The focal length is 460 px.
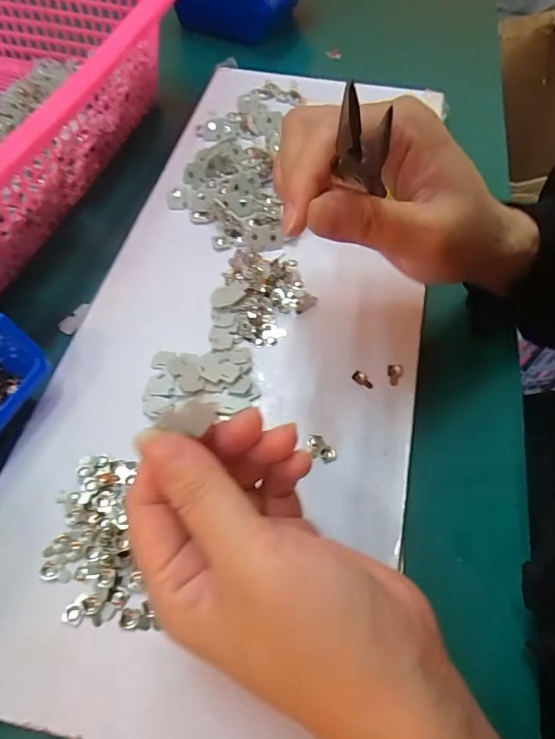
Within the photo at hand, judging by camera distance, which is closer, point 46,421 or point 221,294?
point 46,421

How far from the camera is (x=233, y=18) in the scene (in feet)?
1.60

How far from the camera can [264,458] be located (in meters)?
0.17

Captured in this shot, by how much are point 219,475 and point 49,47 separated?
50.0 cm

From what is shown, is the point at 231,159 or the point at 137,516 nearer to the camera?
the point at 137,516

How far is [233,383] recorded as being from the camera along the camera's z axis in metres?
0.26

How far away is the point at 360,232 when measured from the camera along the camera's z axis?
0.639 feet

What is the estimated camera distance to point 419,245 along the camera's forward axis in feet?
0.65

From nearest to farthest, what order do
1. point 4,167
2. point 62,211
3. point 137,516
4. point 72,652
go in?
point 137,516 < point 72,652 < point 4,167 < point 62,211

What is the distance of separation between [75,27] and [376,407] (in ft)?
1.47

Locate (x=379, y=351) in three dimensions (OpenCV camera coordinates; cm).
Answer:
(6.1, -1.0, 27.5)

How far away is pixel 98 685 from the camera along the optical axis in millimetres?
184

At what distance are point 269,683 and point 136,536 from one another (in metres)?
0.07

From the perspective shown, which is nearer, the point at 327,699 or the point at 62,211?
the point at 327,699

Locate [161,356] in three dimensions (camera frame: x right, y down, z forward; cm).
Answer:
(-6.8, -0.7, 27.6)

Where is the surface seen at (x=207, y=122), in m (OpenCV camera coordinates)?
(-0.055, -0.194, 0.384)

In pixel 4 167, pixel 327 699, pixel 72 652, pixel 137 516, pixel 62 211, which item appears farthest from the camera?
pixel 62 211

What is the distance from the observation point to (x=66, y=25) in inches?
17.59

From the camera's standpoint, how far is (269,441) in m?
0.17

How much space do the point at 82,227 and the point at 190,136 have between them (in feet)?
0.38

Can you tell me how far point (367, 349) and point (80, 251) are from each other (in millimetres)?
235

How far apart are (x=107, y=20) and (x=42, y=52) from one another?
3.25 inches

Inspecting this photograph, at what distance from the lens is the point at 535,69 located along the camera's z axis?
3.179ft
